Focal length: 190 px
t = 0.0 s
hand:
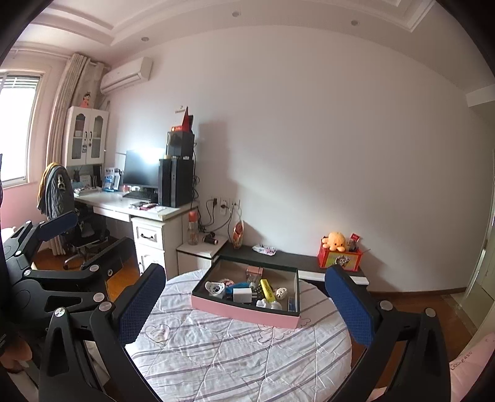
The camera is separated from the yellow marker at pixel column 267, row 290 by 0.51 metres.
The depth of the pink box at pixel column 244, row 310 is 0.42 metres.
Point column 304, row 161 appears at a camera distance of 1.40 metres.
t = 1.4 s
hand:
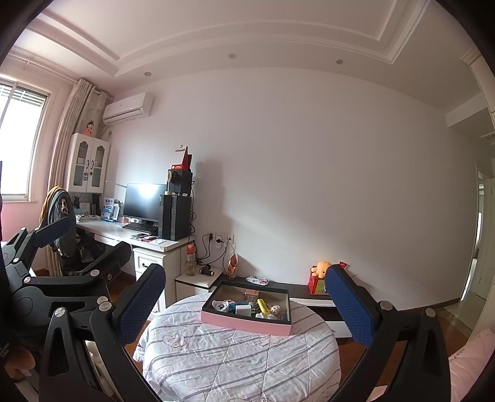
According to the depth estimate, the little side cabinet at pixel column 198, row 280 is 1.43 metres from the camera.
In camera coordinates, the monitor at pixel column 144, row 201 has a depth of 1.69 metres.
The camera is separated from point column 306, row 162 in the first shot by 1.40 metres.
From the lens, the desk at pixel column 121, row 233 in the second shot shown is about 1.43 metres away.
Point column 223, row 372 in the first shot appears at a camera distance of 0.27 metres.
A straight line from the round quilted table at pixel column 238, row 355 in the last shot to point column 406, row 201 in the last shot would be 1.98 metres long.
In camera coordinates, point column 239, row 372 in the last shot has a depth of 0.32 metres.
